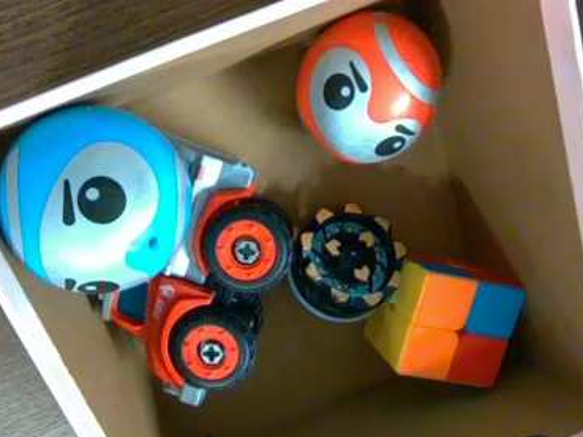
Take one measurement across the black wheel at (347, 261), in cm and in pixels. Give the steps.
Real size: about 5.3 cm
Opposite edges: (332, 321), (360, 211)
Size in pixels = sqrt((360 - 332)^2 + (321 - 211)^2) = 114 px
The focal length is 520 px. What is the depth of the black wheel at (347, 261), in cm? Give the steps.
Depth = focal length * real size / size in pixels = 520 * 5.3 / 114 = 24.2 cm
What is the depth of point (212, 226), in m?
0.193
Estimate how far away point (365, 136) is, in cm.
20.1
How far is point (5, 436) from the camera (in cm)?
26.8
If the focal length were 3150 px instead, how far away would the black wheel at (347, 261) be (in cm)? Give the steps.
Depth = focal length * real size / size in pixels = 3150 * 5.3 / 114 = 146.4 cm
